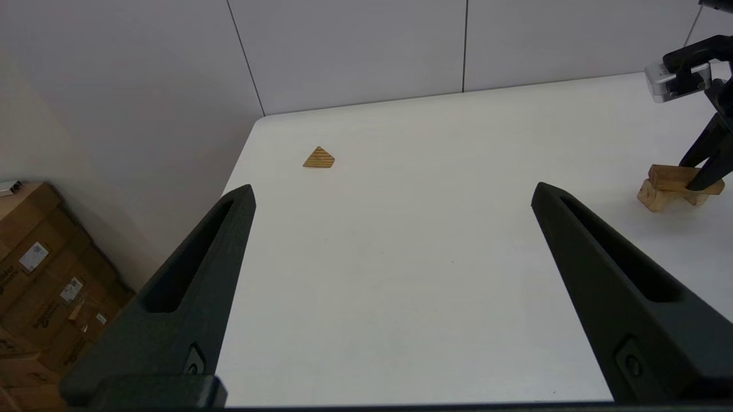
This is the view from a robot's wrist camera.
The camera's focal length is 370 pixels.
Give the 3D distance separating the arched block near x=658, y=198 and the far-corner triangular wedge near x=319, y=158. (Unit: centimeters) Leave out the unit. 45.4
what's the real distance pixel x=250, y=305 to pixel x=496, y=183
(Unit: centimeters) Leave out the unit. 34.9
Which is closer: the arched block near x=658, y=198, the far-corner triangular wedge near x=319, y=158? arched block
Given 17 cm, is pixel x=250, y=305 nearer the camera than that? True or false? false
